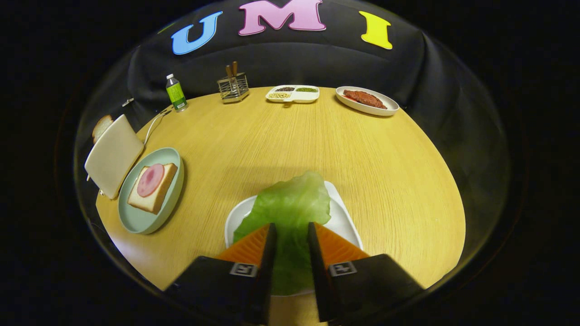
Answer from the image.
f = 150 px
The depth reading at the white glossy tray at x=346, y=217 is 147 millimeters.
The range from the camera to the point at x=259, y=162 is 228 millimeters.
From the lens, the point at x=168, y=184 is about 183 millimeters away.
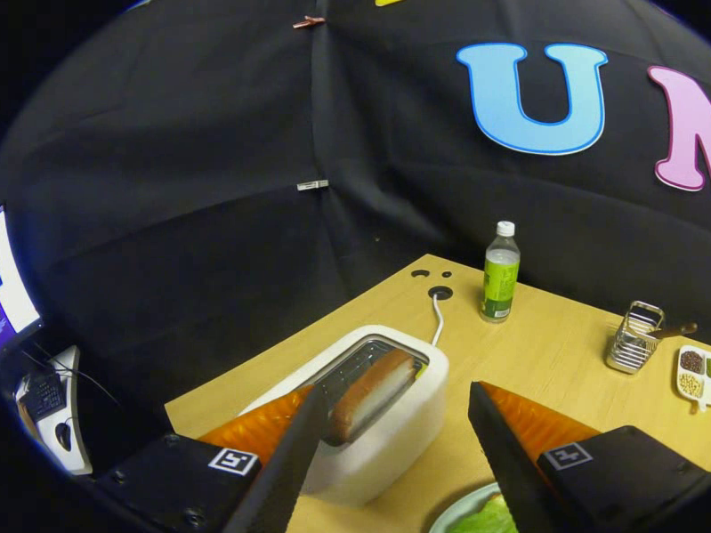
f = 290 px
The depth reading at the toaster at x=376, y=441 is 178 millimeters.
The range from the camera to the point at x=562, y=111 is 389 millimeters.
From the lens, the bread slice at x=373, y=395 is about 189 millimeters away.
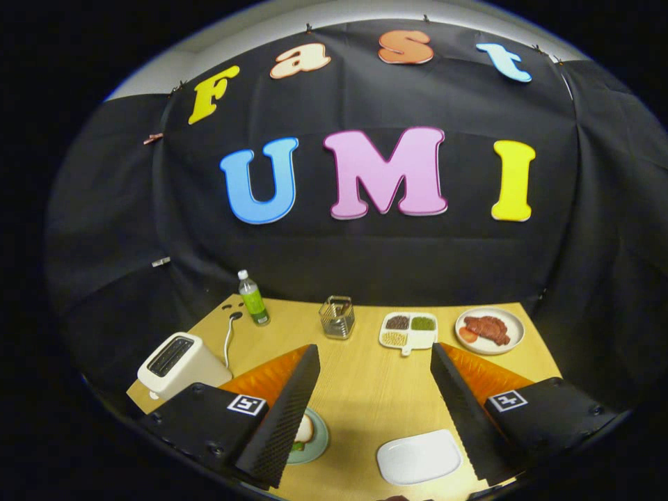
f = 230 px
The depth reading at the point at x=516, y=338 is 393 millimeters.
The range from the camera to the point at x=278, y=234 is 799 millimeters.
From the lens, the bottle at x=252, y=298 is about 673 millimeters away.
